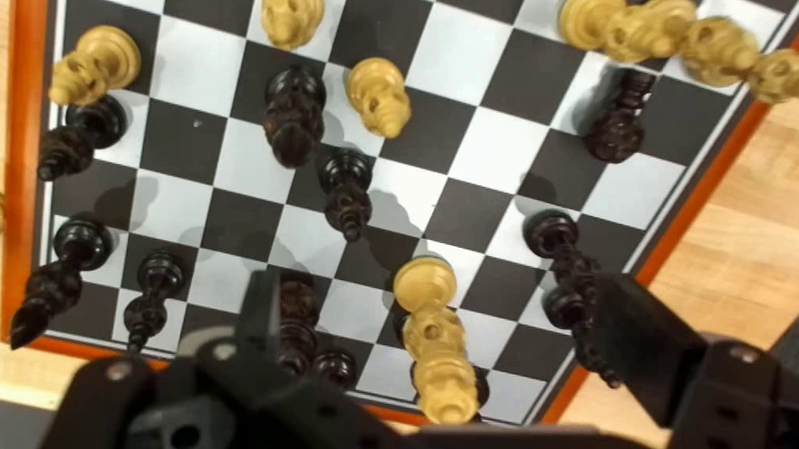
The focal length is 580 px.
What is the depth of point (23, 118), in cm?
29.5
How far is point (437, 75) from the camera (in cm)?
28.0
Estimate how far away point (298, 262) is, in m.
0.331
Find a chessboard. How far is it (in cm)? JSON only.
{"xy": [441, 7], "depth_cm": 26.4}
